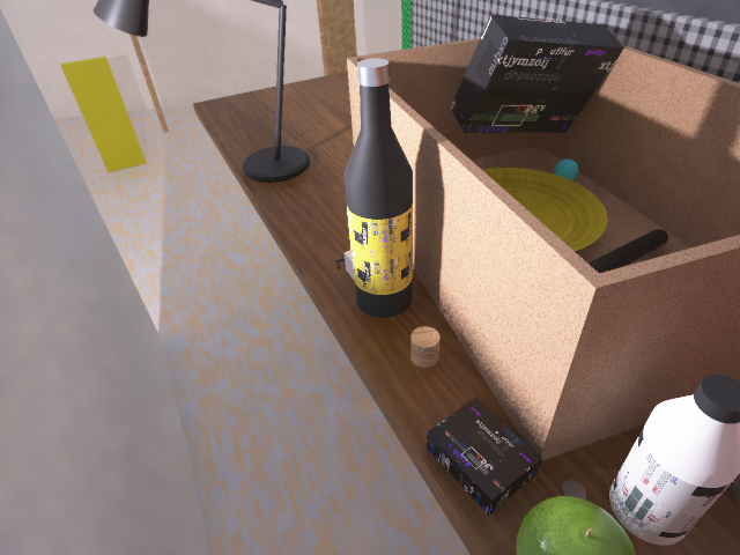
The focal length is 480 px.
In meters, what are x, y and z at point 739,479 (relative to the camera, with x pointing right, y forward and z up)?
(0.325, 0.418, -0.177)

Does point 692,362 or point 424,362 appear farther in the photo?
point 424,362

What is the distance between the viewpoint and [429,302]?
2.073 feet

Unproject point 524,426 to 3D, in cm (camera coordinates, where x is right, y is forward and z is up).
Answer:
(15.0, 46.3, -14.4)

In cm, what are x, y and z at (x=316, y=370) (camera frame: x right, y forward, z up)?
(-17.7, 156.3, -30.6)

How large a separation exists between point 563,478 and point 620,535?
0.346 ft

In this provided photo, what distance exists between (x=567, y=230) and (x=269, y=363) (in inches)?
44.78

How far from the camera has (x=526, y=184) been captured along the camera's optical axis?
32.59 inches

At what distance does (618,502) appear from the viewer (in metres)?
0.41

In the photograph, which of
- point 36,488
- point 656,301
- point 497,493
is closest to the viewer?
point 656,301

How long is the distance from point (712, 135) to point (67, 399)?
2.898 feet

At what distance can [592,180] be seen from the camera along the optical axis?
84.7cm

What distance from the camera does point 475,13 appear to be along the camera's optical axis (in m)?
1.19

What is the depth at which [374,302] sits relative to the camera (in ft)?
1.97

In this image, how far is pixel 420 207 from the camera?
597 mm

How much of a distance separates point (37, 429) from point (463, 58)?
0.79m

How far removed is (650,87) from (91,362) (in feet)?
3.07

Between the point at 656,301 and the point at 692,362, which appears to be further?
the point at 692,362

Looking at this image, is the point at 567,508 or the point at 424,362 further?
the point at 424,362

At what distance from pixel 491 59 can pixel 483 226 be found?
0.36m

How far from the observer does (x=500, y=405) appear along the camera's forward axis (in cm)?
50.4

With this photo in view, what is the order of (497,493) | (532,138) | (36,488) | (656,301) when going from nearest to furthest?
1. (656,301)
2. (497,493)
3. (36,488)
4. (532,138)

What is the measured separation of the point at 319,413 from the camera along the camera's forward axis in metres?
1.44
